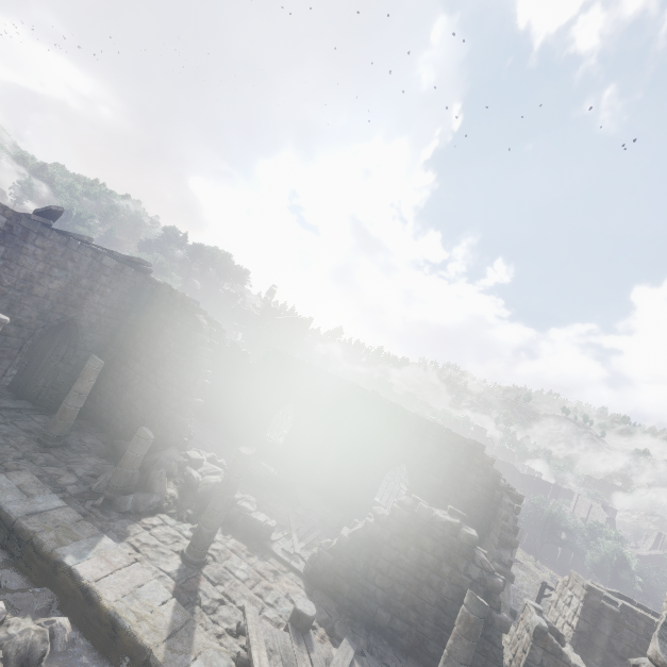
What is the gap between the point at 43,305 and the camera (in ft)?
42.0

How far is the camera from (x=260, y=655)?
6902mm

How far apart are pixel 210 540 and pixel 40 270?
36.5ft

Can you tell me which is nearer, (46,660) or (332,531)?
(46,660)

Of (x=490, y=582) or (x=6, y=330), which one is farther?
(x=6, y=330)

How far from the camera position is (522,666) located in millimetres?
9150

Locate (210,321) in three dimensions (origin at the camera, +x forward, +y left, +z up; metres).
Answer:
(15.43, 5.59, 0.49)

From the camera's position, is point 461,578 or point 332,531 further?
point 332,531

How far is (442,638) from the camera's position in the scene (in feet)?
32.8

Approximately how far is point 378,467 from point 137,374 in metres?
14.2

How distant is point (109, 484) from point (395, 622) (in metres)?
9.84

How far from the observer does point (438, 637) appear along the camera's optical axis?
32.9ft

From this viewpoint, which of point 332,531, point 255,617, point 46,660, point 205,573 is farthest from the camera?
point 332,531

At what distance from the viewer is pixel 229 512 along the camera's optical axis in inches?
492

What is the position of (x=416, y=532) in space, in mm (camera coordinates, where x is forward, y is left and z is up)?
(10861, -2656, -6386)

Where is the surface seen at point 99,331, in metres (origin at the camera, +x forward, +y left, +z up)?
(15.08, 10.37, 0.06)

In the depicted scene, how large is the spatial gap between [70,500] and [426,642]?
11.2 m

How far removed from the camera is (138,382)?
49.2 feet

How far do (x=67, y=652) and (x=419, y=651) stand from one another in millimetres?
9088

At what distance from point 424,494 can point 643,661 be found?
14.0 metres

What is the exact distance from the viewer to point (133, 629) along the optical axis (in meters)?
6.53

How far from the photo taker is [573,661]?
29.4 feet

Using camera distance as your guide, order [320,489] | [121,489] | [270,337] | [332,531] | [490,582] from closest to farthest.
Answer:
[490,582], [121,489], [332,531], [320,489], [270,337]
